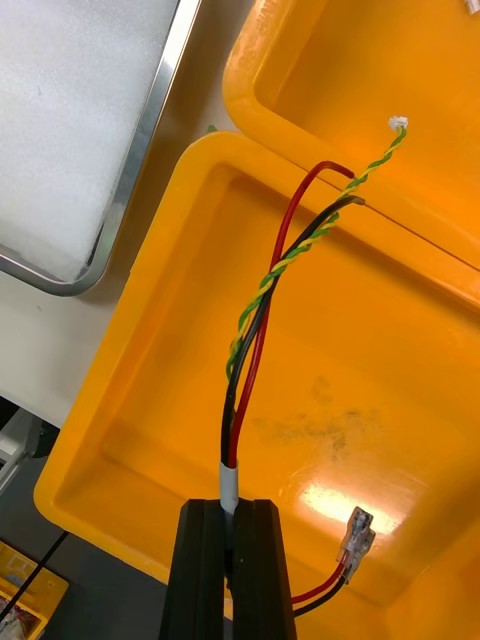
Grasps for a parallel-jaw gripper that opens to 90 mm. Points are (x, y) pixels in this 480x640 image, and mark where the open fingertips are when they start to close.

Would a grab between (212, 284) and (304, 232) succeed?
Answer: No

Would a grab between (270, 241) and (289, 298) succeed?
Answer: No

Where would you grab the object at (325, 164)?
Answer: [[312, 137], [329, 204]]

